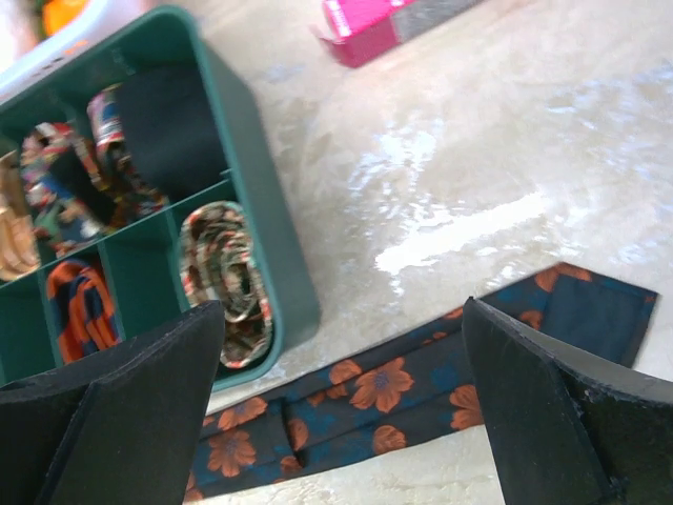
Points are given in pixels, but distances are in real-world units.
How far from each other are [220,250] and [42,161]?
0.121 meters

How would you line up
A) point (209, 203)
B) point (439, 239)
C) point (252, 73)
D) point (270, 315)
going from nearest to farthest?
point (270, 315) → point (209, 203) → point (439, 239) → point (252, 73)

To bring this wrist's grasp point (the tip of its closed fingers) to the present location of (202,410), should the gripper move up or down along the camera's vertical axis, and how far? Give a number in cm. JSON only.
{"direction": "down", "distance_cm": 2.9}

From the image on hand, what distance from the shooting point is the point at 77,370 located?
0.267 ft

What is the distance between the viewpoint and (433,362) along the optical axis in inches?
10.38

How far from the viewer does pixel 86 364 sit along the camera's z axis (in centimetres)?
8.6

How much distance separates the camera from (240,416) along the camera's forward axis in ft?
1.014

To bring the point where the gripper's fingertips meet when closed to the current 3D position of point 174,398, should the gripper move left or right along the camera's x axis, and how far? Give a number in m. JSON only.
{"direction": "left", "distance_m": 0.042}

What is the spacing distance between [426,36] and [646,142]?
0.158 metres

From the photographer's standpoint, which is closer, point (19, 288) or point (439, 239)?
point (439, 239)

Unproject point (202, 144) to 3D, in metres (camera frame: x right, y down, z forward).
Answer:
(-0.086, -0.069, 0.247)

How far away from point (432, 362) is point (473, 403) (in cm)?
3.5

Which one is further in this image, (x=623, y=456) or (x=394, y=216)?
(x=394, y=216)

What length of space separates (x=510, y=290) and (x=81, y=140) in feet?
0.989

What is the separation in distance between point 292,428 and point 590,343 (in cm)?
20.0

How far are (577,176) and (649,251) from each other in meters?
0.061

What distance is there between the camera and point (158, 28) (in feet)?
0.854

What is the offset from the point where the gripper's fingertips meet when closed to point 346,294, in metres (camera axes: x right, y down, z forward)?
(0.003, 0.007, 0.146)

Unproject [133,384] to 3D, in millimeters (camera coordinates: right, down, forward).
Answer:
(-44, 26, 86)

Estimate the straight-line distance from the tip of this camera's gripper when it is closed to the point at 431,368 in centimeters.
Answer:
13.8

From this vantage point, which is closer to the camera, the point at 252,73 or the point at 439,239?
the point at 439,239

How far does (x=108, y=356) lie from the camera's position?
0.298 feet

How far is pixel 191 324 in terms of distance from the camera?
0.117 metres

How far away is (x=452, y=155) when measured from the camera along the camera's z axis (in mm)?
280

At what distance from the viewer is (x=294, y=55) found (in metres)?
0.320

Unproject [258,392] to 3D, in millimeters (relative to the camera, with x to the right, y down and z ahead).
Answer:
(-66, 101, 312)

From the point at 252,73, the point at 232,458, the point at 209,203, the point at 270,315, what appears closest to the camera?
the point at 270,315
